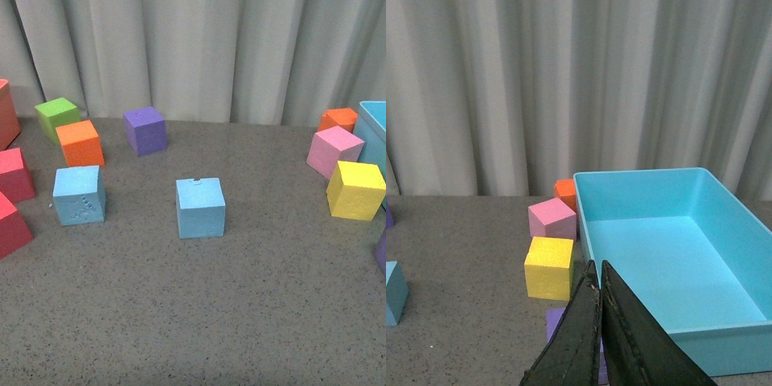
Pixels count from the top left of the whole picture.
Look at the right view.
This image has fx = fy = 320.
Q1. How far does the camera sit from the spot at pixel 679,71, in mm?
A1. It's about 620 millimeters away.

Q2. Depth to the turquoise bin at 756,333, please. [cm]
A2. Roughly 30.6 centimeters.

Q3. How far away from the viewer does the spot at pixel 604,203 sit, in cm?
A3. Somewhere near 60.2 centimeters.

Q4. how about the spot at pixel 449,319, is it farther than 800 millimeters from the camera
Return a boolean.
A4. False

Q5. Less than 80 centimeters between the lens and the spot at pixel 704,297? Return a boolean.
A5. True

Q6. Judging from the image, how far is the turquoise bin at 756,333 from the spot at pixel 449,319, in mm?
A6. Roughly 354 millimeters in a straight line.

